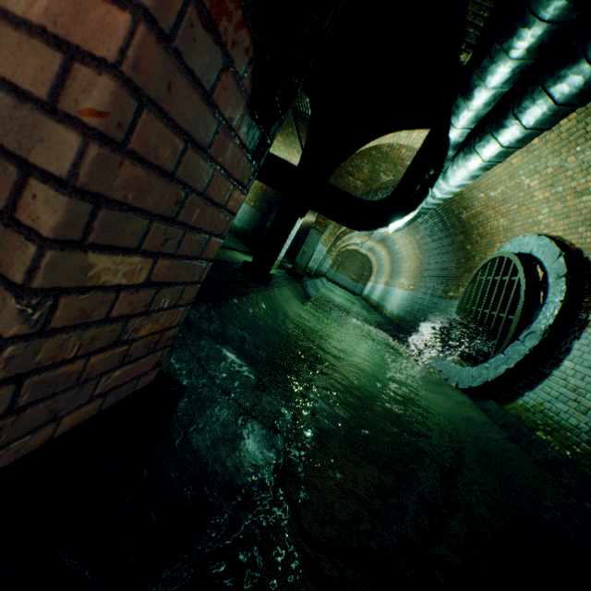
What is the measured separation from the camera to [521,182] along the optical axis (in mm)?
5797

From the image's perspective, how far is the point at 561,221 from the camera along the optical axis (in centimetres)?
516

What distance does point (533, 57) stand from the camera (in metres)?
3.13

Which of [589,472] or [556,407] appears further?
[556,407]

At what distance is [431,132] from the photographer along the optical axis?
5.23 m

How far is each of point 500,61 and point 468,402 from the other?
5.06 metres

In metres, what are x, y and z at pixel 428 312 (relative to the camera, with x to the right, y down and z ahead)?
(4.68, 0.60, 10.36)

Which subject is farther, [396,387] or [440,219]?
[440,219]

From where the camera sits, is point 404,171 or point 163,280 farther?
point 404,171

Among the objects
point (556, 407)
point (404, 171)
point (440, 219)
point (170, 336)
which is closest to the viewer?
point (170, 336)

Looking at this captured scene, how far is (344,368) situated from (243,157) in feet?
14.7

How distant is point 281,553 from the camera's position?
4.71 feet

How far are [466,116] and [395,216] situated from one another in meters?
1.80

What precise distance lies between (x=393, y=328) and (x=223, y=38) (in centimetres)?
1325

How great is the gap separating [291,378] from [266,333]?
2.79ft

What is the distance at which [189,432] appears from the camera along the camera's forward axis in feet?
5.23

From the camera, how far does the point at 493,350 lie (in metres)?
5.49

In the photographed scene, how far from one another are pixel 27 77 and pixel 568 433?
5388 mm

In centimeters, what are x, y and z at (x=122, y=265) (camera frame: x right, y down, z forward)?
(-39, -7, 66)

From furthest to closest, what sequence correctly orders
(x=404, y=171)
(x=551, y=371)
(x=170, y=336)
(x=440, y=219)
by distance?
(x=440, y=219), (x=404, y=171), (x=551, y=371), (x=170, y=336)

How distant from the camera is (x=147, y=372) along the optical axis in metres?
1.09

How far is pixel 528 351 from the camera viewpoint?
181 inches

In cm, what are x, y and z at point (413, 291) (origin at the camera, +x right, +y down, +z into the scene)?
(542, -19, 1360)
